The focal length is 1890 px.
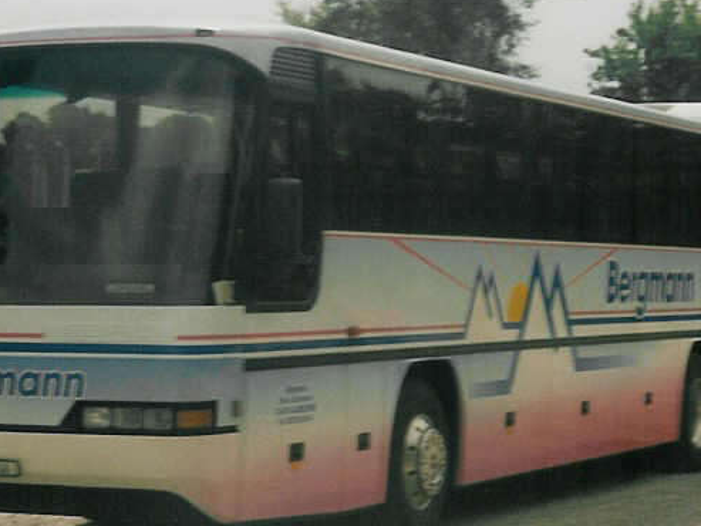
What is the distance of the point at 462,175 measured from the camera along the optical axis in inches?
483

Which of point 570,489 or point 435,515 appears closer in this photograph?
point 435,515

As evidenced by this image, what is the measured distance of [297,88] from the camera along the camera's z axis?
1034 cm

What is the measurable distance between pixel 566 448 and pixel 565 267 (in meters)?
1.31

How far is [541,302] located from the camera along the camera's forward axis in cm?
1340

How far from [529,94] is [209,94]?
408cm

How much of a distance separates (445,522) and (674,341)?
13.7ft

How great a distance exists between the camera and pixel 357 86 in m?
11.0

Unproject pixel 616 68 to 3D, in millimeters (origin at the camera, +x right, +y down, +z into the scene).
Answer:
(6966, -5093, 49957)

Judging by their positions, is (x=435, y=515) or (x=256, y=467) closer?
(x=256, y=467)

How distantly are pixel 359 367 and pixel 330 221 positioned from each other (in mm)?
859

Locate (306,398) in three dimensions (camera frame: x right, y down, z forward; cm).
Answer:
(-24, 73, 1018)

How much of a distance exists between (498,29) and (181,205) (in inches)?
1244

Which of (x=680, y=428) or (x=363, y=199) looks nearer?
(x=363, y=199)

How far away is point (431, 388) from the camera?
38.8ft

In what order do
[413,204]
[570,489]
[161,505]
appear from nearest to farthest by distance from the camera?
[161,505]
[413,204]
[570,489]

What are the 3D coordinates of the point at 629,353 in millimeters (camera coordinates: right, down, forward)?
(2192, 710, 15041)

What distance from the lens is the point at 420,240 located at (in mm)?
11659

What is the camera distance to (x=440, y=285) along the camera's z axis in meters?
11.8

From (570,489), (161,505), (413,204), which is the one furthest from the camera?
(570,489)

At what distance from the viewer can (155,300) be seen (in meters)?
9.42

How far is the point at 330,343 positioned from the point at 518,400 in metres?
2.87

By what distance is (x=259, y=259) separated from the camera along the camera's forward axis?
975cm
